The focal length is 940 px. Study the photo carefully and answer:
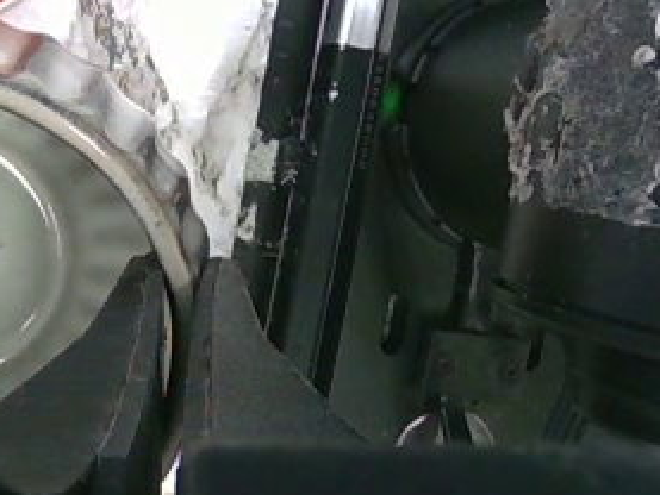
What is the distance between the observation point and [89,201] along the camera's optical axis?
17.1cm

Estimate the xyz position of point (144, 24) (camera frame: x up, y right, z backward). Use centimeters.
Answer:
(5.4, -4.5, -21.8)

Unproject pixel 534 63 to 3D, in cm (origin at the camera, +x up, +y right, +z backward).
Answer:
(2.8, 3.1, -14.4)

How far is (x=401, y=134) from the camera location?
0.236 meters

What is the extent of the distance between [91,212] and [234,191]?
6.4 centimetres

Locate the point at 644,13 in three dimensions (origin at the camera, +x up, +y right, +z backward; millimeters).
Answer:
(30, 40, -123)

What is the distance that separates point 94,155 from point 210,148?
0.105 meters

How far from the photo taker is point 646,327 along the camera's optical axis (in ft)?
0.403

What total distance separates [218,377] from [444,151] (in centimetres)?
13.3

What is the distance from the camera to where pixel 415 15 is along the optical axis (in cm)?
23.6

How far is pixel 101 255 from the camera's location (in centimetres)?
17.4

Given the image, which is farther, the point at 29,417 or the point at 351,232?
the point at 351,232

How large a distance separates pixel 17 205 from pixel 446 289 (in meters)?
0.121

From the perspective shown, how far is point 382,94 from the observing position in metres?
0.238

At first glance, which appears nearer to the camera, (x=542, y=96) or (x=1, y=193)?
(x=542, y=96)

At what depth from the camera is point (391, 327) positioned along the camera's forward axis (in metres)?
0.248

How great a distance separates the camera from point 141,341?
4.17 inches

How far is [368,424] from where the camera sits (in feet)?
0.822

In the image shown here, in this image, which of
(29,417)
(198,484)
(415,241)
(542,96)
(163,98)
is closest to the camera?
(198,484)

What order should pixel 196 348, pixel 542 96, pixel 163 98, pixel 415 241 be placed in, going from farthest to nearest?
pixel 415 241 > pixel 163 98 > pixel 542 96 > pixel 196 348

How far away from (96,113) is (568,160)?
6.6 centimetres

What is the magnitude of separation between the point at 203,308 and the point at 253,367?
24mm

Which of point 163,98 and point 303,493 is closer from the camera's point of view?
point 303,493
